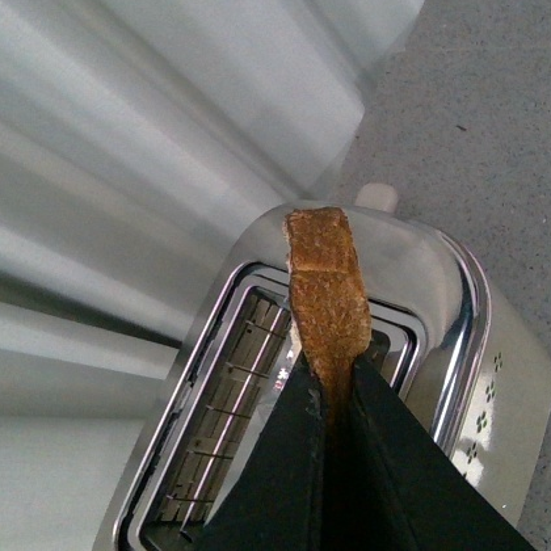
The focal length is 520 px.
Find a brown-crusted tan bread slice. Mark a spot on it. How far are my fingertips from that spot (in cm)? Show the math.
Where the fingertips would meet: pixel (313, 359), depth ≈ 10.0 cm
Brown-crusted tan bread slice: pixel (327, 289), depth ≈ 9.7 cm
Ahead = object depth - fingertip depth = 9.7 - 10.0 = -0.3 cm
Right of the fingertips ≈ 0.2 cm
Down from the fingertips ≈ -1.4 cm
Straight-line distance = sqrt(ahead^2 + right^2 + down^2) = sqrt((-0.3)^2 + 0.2^2 + (-1.4)^2) = 1.4 cm
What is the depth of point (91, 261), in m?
0.371
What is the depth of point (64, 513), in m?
0.360
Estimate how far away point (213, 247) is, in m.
0.488
